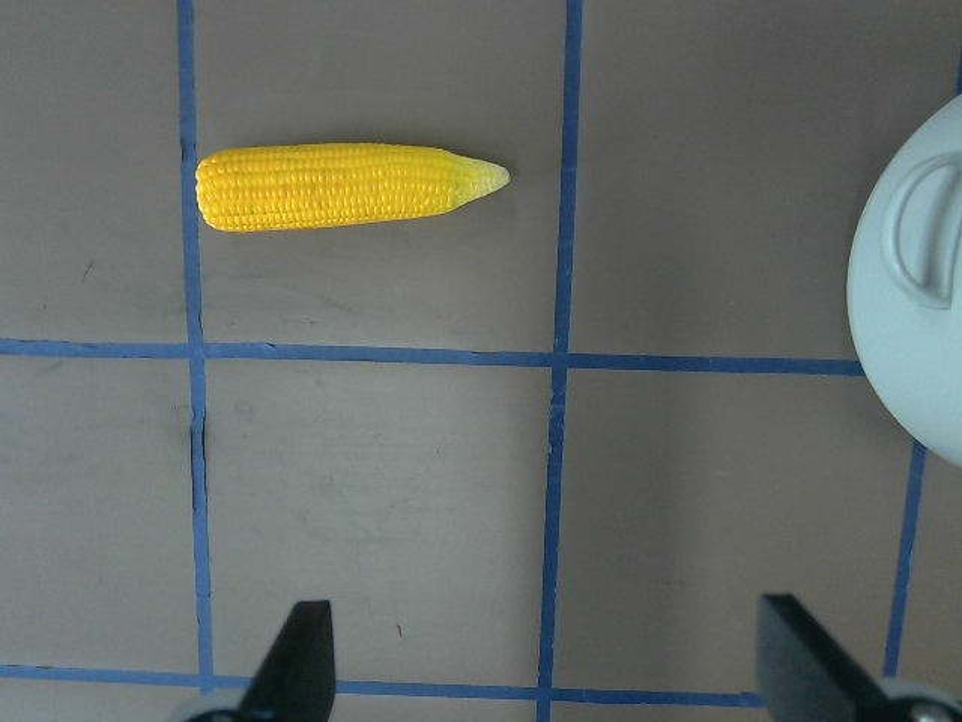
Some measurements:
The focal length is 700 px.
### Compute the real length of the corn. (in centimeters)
18.2 centimeters.

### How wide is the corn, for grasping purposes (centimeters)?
4.6 centimeters.

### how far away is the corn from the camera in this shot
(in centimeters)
39.9 centimeters.

